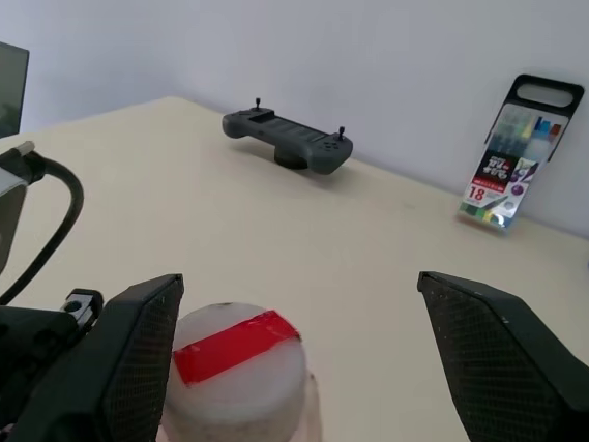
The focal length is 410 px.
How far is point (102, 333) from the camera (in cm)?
6.8
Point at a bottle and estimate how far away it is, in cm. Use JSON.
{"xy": [239, 430], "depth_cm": 9.0}
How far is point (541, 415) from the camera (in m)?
0.06
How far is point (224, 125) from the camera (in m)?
0.63
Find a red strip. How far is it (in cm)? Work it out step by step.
Pixel: (207, 357)
Edge pixels: (178, 370), (288, 322)
Apparent size = √((288 - 178)² + (370 - 322)²) = 120 px
Physical size ≈ 3.1 cm
Depth = focal length × physical size / apparent size = 410 × 3.1 / 120 = 10.6 cm
